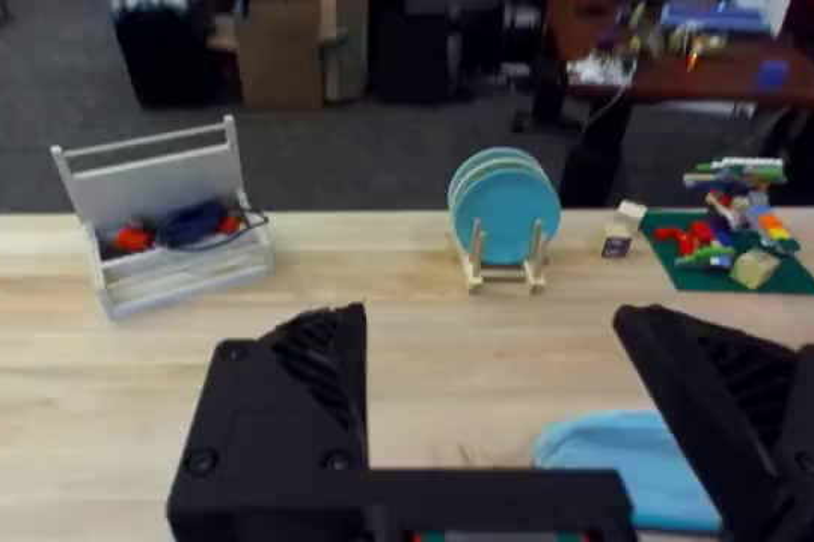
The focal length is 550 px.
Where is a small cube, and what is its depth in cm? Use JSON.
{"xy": [755, 264], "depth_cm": 58.9}
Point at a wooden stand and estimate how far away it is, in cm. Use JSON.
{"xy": [525, 271], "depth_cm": 61.8}
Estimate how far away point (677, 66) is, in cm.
147.3
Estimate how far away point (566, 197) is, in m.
1.682
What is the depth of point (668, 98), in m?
1.377
